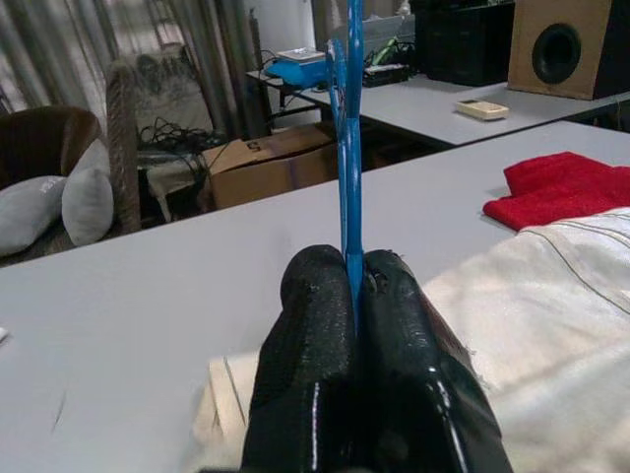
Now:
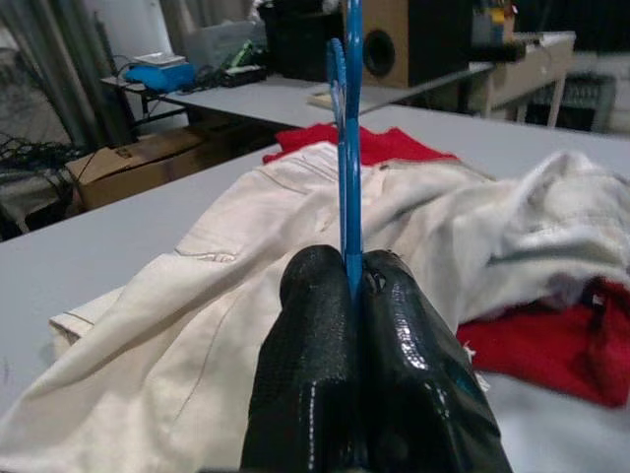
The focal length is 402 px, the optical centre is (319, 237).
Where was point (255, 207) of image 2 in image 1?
hidden
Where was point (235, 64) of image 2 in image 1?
[376, 62]
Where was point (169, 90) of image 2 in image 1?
[305, 86]
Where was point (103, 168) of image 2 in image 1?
[232, 160]
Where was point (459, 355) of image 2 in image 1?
on the gripper
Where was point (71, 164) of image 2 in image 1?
[206, 152]
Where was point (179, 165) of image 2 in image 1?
[304, 164]
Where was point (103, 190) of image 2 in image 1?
[229, 182]
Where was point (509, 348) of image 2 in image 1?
out of view
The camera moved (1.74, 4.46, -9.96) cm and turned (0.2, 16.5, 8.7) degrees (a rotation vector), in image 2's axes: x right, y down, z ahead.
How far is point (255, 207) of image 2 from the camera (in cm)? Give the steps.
Same point in image 1: hidden, so can't triangulate
Estimated depth ≈ 38.8 cm
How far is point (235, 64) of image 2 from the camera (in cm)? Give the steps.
Same point in image 1: (376, 62)
Lens distortion: small
With the camera's turn undone = (376, 62) rotated by (-0.2, -16.5, -8.7) degrees = (232, 64)
Parallax in x = 232 - 235 = -3 px, too small to triangulate
Estimated depth ≈ 130.6 cm
